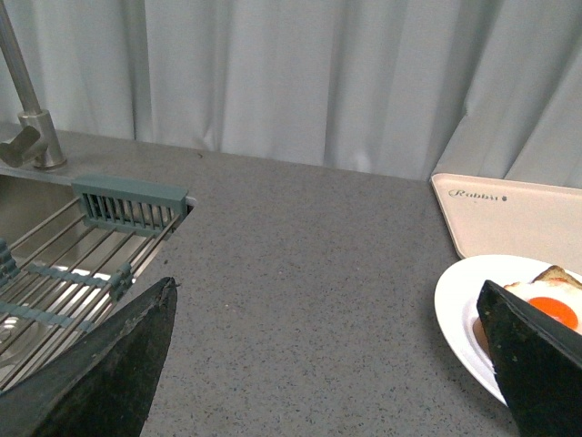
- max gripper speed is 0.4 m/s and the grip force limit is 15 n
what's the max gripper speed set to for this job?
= 0.4 m/s
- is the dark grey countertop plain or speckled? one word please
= speckled
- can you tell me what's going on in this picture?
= a gripper's dark fingers reach over a grey countertop with a rack over a sink on the left, and a white plate of food and a beige board on the right.
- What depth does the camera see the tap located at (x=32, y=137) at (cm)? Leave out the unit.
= 59.7
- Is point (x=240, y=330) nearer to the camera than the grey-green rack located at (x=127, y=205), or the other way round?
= point (x=240, y=330)
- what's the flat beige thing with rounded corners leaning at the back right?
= looks like a cutting board
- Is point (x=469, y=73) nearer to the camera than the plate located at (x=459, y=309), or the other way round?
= plate located at (x=459, y=309)
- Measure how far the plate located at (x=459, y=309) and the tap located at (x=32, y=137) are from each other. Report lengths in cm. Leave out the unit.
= 68.7
